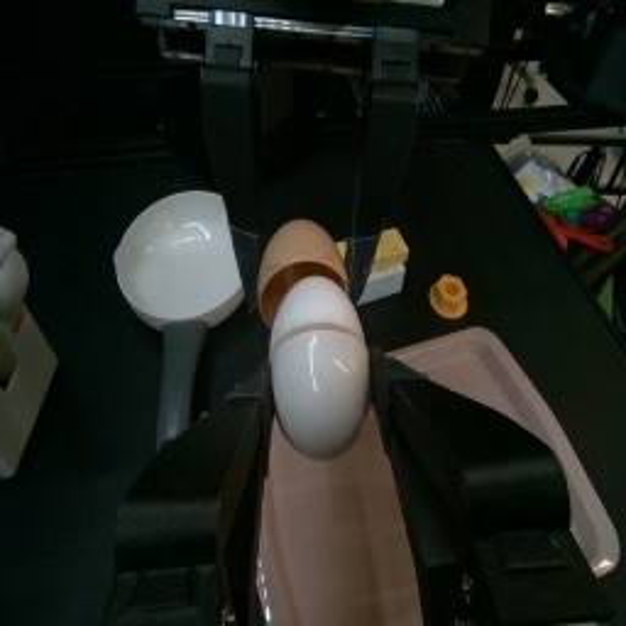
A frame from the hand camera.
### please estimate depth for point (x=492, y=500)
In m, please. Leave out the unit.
0.071

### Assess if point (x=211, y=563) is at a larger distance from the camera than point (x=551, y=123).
No

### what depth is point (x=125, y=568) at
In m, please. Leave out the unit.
0.069

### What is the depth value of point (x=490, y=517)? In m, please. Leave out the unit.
0.071

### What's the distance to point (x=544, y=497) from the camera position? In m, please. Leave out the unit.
0.072

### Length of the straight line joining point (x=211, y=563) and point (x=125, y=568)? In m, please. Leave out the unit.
0.016

